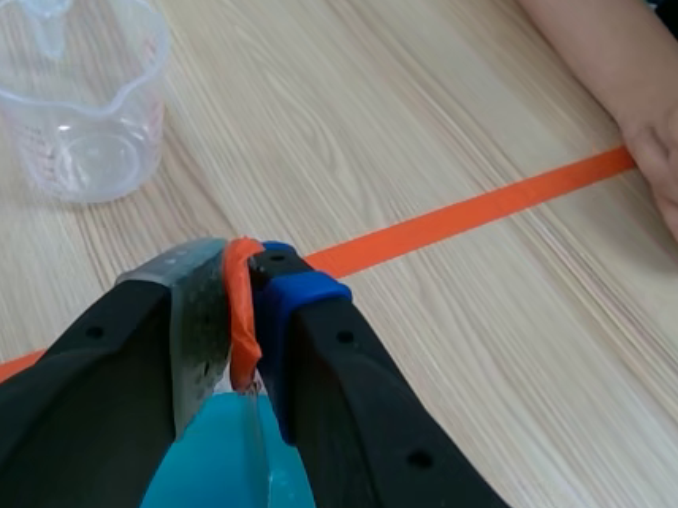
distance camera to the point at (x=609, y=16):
18 inches
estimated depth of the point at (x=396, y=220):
15 inches
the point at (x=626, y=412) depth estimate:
13 inches
